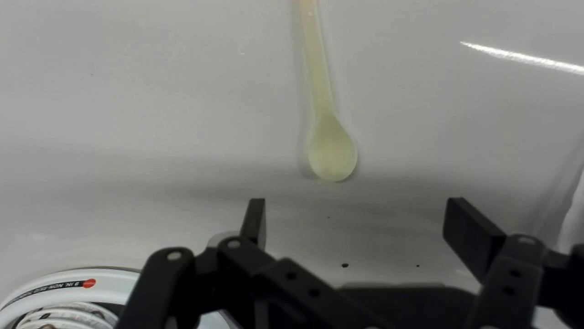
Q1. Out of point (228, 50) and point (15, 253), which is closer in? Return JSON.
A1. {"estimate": "point (228, 50)"}

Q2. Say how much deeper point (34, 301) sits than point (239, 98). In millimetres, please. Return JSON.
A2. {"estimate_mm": 35}

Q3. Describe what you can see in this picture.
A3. A pale yellowish spoon lies on a shiny light grey surface in front of my black gripper, with a round white object partly visible at the lower left.

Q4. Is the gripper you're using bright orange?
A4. No, it's black.

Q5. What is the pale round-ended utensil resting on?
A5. The utensil is lying on a smooth, light grey surface.

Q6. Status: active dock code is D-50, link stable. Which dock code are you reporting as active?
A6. The active dock code is D-50.

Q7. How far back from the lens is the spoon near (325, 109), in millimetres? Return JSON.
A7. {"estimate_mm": 240}

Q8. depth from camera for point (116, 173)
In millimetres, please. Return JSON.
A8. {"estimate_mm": 258}

